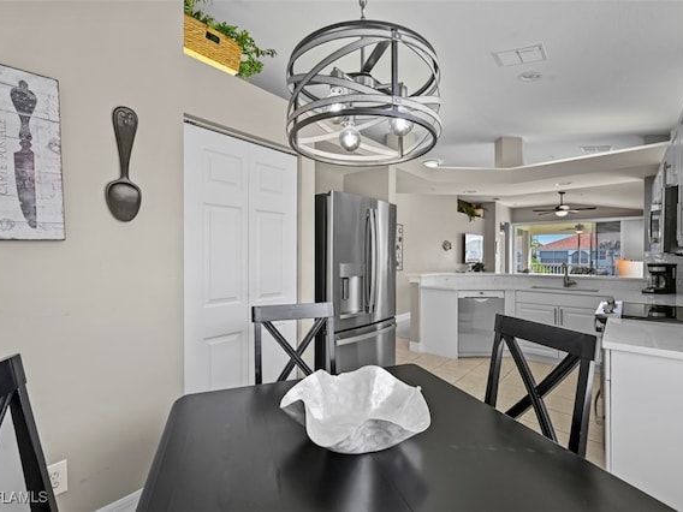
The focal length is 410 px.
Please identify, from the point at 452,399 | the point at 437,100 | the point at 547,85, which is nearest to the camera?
the point at 437,100

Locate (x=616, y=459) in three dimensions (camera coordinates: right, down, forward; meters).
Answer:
(1.19, 0.88, 1.74)

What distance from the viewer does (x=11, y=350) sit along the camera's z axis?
153cm

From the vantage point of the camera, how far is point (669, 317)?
2345mm

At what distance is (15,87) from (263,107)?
1.31 metres

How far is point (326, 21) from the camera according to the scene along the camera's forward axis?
8.36ft

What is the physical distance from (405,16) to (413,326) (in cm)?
360

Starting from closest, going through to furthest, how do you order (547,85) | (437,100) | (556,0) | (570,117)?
(437,100), (556,0), (547,85), (570,117)

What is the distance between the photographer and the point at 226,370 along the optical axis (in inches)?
97.2

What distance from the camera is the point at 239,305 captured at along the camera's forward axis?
2.53 meters

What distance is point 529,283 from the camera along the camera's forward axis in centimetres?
464

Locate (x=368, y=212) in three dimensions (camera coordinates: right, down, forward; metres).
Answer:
(0.23, -0.37, 3.43)

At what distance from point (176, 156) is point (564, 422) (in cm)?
314

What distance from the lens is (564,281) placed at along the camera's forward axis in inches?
173

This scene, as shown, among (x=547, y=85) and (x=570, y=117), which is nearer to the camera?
(x=547, y=85)

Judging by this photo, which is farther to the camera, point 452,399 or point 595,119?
point 595,119

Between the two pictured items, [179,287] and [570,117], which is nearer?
[179,287]

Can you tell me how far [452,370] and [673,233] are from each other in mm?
2353

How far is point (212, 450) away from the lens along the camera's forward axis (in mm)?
1085

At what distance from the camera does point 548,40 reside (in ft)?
8.94

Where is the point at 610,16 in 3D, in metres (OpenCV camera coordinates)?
(1.63, -1.46, 2.45)

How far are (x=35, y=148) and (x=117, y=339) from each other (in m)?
0.85

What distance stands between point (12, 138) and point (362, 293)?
7.98ft
